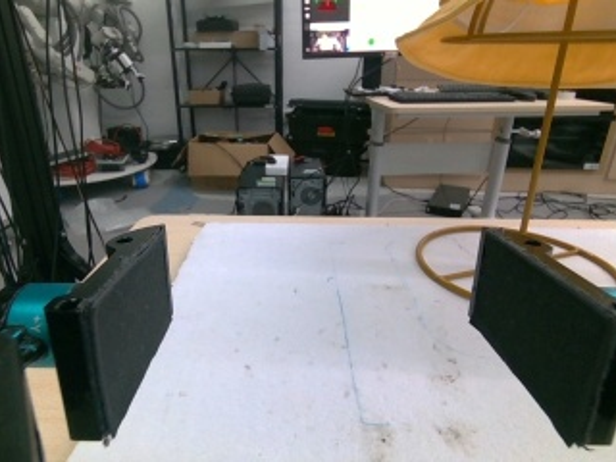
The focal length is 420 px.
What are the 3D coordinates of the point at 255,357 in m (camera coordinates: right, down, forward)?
(-0.032, 0.077, 0.252)

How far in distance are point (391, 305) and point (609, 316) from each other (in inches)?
9.57

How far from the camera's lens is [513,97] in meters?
1.559

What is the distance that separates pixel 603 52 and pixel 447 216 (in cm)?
204.6

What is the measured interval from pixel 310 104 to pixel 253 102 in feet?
1.333

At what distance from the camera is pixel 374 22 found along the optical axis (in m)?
1.588

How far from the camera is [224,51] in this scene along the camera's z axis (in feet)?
9.497

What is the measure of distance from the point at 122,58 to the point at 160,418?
2.781m

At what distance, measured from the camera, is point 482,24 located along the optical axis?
0.952 ft

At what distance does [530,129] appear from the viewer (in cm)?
260.4

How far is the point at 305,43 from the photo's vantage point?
1591 mm

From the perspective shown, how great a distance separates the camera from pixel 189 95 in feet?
9.289

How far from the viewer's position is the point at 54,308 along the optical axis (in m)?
0.065

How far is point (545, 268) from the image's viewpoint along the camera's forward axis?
0.083 metres

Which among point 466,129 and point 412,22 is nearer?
point 412,22

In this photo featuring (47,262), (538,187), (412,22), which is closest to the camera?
(47,262)

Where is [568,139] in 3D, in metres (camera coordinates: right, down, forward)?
(1.565, -0.551, 2.605)

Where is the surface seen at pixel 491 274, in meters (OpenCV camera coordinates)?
(0.043, 0.010, 0.101)

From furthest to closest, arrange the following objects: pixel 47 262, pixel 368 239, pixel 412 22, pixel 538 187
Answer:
pixel 538 187
pixel 412 22
pixel 47 262
pixel 368 239

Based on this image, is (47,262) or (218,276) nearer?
(218,276)

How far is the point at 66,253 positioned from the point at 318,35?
116.9cm

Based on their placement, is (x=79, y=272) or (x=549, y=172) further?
(x=549, y=172)

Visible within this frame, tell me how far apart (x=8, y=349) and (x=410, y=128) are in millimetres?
2733
